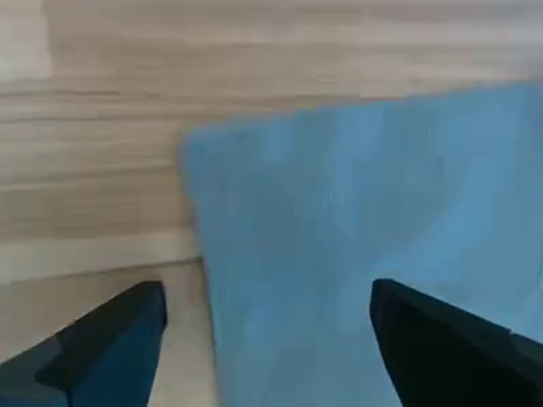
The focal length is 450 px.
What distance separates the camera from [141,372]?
3.43 inches

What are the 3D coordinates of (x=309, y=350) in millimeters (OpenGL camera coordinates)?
(9, -37, -112)

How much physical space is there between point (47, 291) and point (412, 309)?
7.6 centimetres

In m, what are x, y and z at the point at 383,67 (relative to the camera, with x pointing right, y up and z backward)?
(0.024, 0.030, -0.102)

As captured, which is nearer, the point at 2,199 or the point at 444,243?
the point at 2,199

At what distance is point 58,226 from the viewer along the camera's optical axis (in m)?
0.089

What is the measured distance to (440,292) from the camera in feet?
0.391

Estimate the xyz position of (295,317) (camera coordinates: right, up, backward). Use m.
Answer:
(0.006, -0.028, -0.109)

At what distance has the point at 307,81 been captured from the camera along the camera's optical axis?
9.8 centimetres

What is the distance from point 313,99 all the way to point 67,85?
0.051 meters

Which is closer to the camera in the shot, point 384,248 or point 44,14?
point 44,14

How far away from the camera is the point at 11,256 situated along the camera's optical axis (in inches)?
3.43

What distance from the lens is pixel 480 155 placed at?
11.4 centimetres

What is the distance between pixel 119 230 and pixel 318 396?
6.7 centimetres

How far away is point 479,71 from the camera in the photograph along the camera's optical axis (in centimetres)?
10.9

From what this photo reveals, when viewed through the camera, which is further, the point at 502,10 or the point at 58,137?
the point at 502,10

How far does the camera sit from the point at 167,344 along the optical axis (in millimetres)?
101

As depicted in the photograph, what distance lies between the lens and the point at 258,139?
9.7 cm

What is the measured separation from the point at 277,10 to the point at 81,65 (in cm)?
4.1

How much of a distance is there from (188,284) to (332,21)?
6.5 centimetres
